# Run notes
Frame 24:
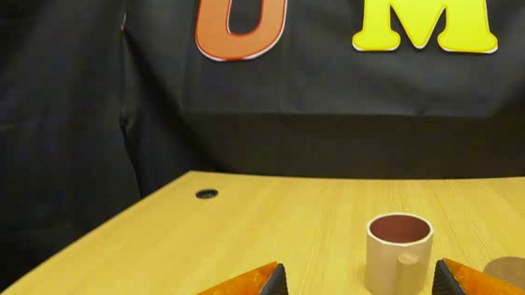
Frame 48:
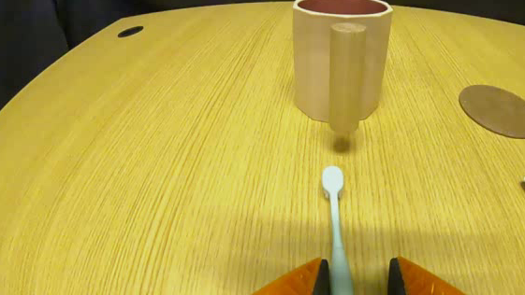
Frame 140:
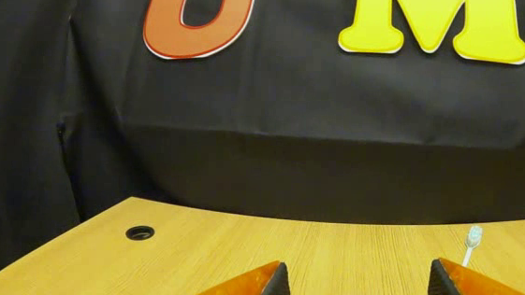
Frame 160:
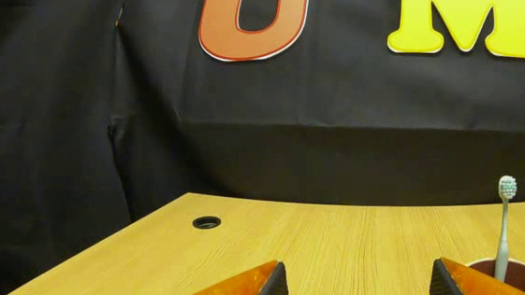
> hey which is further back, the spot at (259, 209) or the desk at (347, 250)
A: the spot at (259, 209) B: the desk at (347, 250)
A
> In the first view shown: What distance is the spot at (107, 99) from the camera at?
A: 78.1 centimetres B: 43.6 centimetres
A
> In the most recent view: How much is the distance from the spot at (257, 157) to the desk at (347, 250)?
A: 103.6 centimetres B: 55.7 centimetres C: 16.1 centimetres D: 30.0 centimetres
D
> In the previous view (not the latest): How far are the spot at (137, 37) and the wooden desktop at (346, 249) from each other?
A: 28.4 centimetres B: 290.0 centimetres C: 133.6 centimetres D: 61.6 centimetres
D
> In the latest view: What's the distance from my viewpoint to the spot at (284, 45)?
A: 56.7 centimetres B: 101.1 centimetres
A
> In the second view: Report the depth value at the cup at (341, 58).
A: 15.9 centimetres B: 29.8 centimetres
A
